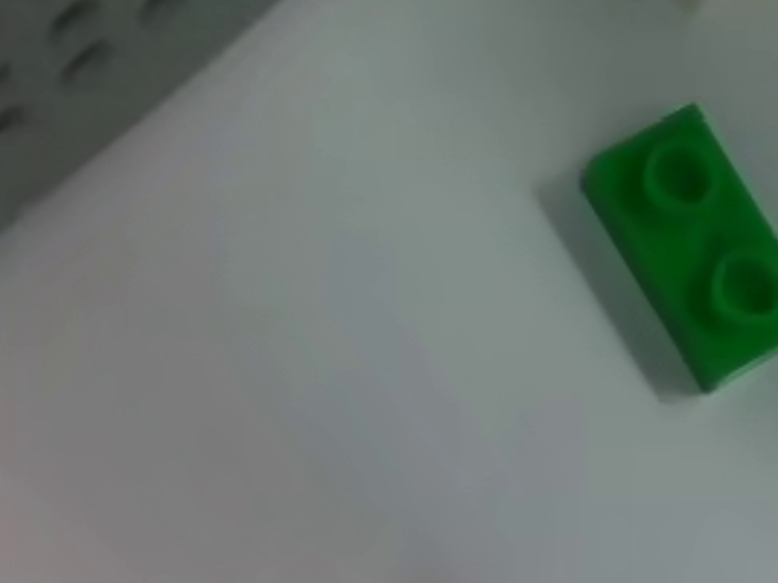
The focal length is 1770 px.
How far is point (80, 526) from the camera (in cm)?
20.0
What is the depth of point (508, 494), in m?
0.21
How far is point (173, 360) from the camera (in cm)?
20.7
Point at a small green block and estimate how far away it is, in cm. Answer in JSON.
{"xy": [715, 272], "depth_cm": 20.7}
